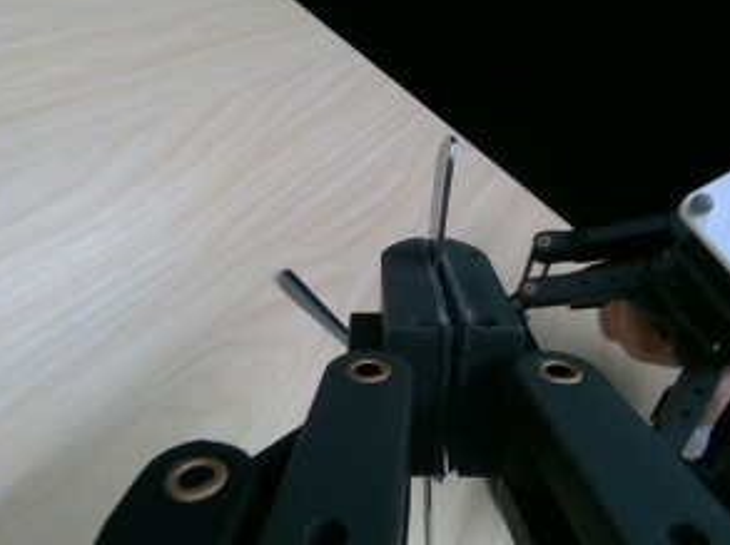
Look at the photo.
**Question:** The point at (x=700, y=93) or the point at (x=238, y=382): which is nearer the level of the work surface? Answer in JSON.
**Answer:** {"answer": "point at (x=238, y=382)"}

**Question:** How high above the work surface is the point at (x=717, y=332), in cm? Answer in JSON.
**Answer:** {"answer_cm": 11.5}

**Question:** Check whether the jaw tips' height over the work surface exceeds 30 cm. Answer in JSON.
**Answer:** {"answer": false}

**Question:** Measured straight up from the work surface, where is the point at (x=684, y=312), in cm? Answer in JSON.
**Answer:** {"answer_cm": 11.1}

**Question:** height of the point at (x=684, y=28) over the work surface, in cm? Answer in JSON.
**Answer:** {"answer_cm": 14.2}

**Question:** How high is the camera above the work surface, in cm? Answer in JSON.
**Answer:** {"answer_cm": 20.5}

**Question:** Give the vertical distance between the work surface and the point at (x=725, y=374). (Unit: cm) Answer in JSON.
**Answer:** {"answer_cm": 10.3}

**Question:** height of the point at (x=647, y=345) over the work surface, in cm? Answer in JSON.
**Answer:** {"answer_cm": 6.9}

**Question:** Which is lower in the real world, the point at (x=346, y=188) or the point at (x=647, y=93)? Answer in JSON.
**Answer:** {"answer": "point at (x=346, y=188)"}

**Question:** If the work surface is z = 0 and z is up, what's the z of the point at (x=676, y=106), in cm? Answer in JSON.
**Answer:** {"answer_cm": 8.8}

